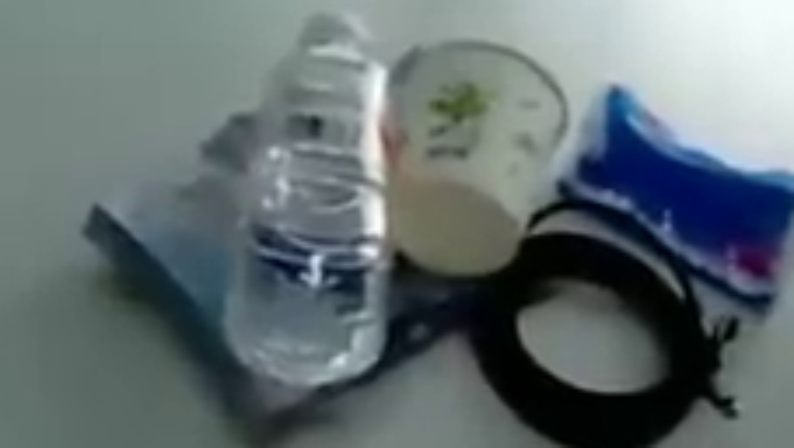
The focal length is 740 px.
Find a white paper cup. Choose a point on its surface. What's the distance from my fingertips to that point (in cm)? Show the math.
Where the fingertips would meet: pixel (380, 442), depth ≈ 12.4 cm
White paper cup: pixel (480, 117), depth ≈ 28.8 cm
Forward = object depth - fingertip depth = 28.8 - 12.4 = 16.4 cm
Right of the fingertips ≈ 3.6 cm
Down from the fingertips ≈ -6.6 cm
Straight-line distance = sqrt(forward^2 + right^2 + down^2) = sqrt(16.4^2 + 3.6^2 + (-6.6)^2) = 18.0 cm
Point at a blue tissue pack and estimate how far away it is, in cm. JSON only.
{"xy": [729, 218], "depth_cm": 36.2}
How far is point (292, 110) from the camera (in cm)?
27.2
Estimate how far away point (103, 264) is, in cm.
27.6
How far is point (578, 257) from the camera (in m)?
0.334
